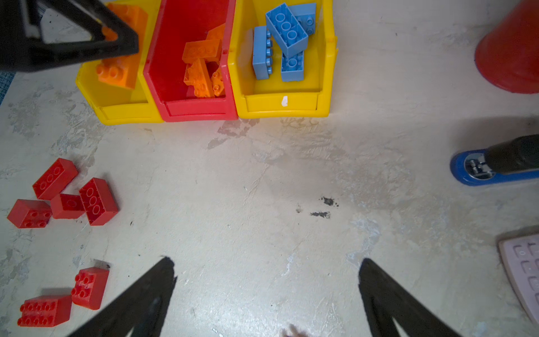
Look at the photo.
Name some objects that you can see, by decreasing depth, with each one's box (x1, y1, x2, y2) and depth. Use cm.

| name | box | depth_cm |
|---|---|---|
| yellow plastic bin | [76, 0, 163, 125] | 32.2 |
| red toy brick | [33, 158, 78, 200] | 31.8 |
| red plastic bin | [144, 0, 238, 122] | 30.0 |
| red toy brick | [51, 193, 85, 219] | 29.1 |
| red toy brick | [79, 178, 118, 226] | 28.6 |
| blue toy brick | [289, 3, 316, 36] | 27.3 |
| blue toy brick | [281, 51, 304, 82] | 26.8 |
| blue toy brick | [252, 26, 273, 80] | 26.7 |
| blue toy brick | [266, 3, 308, 57] | 26.0 |
| red toy brick | [71, 267, 109, 310] | 25.9 |
| yellow plastic bin | [228, 0, 338, 119] | 23.0 |

